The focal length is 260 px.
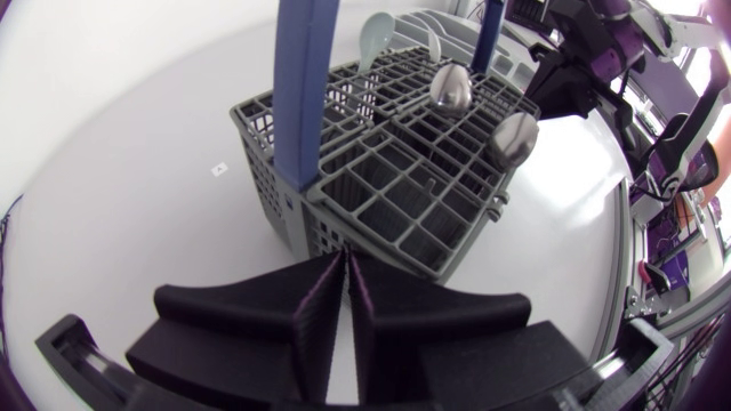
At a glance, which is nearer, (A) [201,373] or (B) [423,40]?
(A) [201,373]

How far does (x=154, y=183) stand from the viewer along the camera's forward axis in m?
0.252

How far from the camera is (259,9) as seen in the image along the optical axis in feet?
1.663

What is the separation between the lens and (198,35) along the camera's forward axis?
17.10 inches

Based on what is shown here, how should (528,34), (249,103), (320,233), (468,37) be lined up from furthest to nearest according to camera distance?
(528,34) > (468,37) > (249,103) > (320,233)

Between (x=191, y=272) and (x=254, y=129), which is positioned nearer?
(x=254, y=129)

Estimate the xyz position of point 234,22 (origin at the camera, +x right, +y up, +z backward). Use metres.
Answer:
(-0.289, 0.394, -0.483)

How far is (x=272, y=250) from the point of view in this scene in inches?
8.93

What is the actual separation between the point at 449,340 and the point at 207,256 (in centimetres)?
23.9

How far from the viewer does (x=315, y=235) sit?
131mm

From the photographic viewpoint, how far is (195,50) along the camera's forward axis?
0.454 meters

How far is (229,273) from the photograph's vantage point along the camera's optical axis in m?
0.208

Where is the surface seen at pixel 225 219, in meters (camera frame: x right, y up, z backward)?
(-0.131, -0.034, -0.238)

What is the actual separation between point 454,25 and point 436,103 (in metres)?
0.581

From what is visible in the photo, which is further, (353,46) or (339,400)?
(353,46)

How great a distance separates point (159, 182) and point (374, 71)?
27.8 centimetres

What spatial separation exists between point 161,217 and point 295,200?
0.219 metres

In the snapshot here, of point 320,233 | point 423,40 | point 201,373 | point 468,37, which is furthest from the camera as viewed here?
point 468,37

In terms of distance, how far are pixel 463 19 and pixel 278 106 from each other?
37.96 inches

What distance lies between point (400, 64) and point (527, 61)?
0.729 m

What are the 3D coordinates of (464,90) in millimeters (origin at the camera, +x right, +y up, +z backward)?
(68, 60, -144)

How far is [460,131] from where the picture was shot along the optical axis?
0.143 metres

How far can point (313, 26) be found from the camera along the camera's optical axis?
6.7 cm
